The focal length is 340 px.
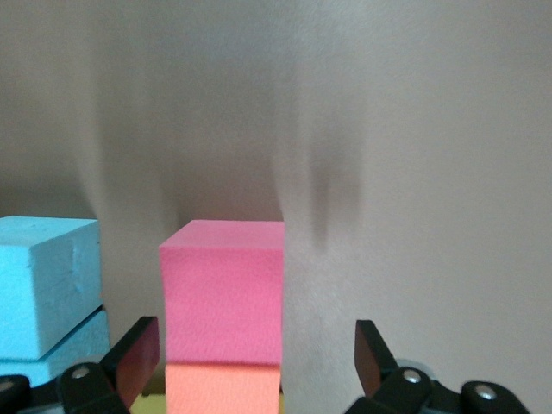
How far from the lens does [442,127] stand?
201 millimetres

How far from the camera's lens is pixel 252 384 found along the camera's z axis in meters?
0.159

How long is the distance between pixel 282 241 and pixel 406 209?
3.60 inches

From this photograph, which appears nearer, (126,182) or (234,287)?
(234,287)

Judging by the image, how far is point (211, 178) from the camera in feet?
0.684

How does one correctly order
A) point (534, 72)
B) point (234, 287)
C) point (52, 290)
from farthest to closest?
point (534, 72)
point (52, 290)
point (234, 287)

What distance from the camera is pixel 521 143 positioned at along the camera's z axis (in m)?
0.202

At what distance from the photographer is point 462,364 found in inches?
8.97

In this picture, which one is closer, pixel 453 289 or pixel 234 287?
pixel 234 287

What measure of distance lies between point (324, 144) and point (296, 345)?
0.135m

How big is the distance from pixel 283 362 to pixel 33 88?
0.775 ft

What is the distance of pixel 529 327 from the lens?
8.76 inches

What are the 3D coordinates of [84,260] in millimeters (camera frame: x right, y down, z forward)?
(-118, 31, 202)

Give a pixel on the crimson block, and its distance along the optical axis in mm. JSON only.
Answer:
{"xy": [222, 290], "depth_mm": 152}

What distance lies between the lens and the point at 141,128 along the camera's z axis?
0.204 m

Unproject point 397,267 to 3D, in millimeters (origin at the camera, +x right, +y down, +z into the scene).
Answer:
(77, 37, 217)

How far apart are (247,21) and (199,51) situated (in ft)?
0.106

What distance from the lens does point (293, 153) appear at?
0.205m
